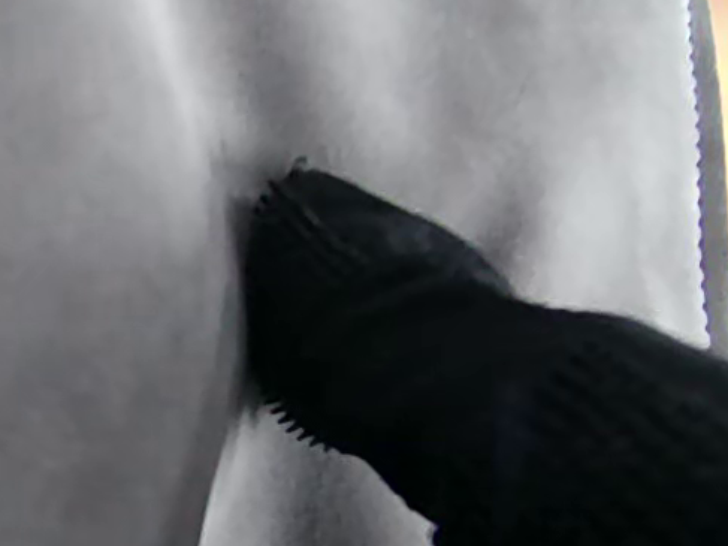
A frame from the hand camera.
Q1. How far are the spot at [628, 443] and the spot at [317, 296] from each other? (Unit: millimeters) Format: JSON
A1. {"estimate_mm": 38}

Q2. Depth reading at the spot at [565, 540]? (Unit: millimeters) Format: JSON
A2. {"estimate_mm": 63}

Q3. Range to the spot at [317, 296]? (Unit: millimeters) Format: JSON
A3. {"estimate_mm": 93}

